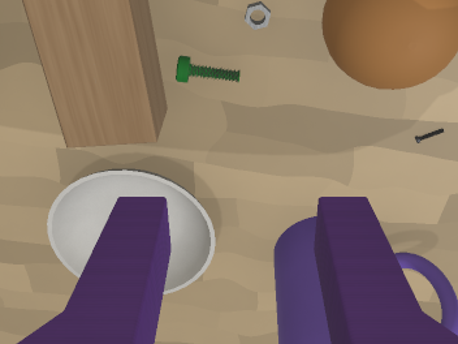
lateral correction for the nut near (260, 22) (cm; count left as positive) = -1.0
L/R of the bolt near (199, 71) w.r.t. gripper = left
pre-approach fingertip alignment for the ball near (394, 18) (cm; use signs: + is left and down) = [-6.4, -0.5]
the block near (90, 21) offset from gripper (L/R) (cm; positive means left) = 7.2
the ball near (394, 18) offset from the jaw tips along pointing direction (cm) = 12.2
